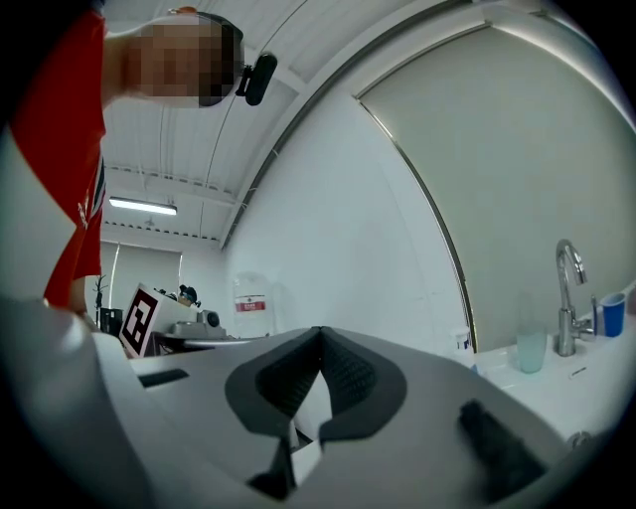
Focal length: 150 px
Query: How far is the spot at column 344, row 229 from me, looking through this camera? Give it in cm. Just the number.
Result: 68
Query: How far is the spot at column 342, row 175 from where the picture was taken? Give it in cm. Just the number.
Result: 73
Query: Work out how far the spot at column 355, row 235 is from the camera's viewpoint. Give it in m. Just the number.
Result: 0.62
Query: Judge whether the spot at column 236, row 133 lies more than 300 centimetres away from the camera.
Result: No.
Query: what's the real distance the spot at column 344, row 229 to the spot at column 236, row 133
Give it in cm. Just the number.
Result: 177
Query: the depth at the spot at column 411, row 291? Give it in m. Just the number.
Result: 0.42
